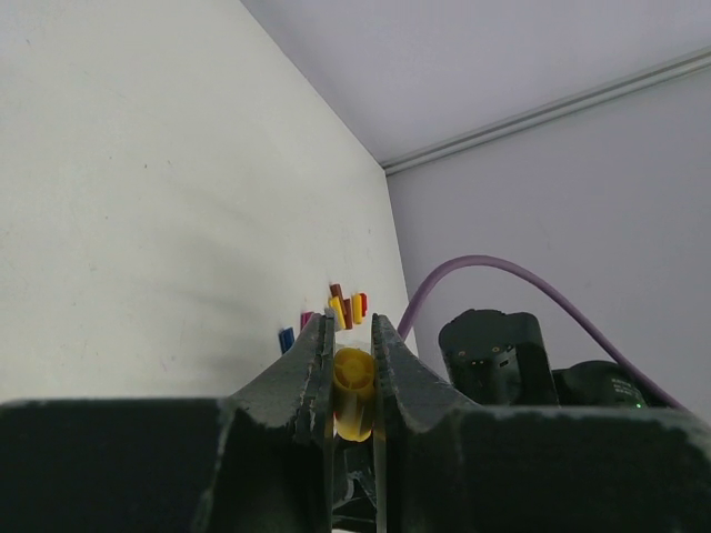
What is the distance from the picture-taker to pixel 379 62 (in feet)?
2.332

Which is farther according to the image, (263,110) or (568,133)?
(568,133)

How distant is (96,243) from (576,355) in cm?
77.1

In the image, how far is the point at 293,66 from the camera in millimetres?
645

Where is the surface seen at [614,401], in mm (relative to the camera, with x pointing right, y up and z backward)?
(176, -89, -294)

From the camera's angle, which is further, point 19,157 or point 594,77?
point 594,77

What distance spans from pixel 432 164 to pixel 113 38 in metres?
0.741

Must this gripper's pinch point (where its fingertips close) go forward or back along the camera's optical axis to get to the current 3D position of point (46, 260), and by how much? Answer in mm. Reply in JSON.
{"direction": "forward", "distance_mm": 90}

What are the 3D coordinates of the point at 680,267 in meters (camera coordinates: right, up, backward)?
(0.556, 0.007, -0.738)

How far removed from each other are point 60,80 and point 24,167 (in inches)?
2.88

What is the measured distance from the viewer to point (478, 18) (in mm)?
655

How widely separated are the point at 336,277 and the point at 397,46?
0.385 metres

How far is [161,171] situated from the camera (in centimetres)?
33.9

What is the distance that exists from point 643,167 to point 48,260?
0.916 m

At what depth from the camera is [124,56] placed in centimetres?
33.5

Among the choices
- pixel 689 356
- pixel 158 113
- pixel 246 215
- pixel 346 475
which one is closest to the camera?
pixel 346 475

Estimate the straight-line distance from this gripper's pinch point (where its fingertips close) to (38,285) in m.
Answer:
0.191

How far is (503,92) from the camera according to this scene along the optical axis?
82.7 cm

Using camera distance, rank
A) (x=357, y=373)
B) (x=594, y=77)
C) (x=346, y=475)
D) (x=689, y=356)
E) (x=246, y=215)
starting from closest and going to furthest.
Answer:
(x=357, y=373)
(x=346, y=475)
(x=246, y=215)
(x=689, y=356)
(x=594, y=77)

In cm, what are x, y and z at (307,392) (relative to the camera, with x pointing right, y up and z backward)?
(-0.9, -2.3, -8.1)

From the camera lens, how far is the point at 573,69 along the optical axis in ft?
2.595

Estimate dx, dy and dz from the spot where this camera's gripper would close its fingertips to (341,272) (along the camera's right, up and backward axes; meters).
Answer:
(-0.020, 0.016, -0.461)

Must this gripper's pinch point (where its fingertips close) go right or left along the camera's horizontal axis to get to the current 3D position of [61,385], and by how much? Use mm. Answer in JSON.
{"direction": "left", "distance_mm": 158}

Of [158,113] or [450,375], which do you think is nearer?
[450,375]

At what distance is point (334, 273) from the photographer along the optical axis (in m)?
0.590

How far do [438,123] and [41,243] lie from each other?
2.593 feet

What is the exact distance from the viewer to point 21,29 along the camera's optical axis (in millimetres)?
262
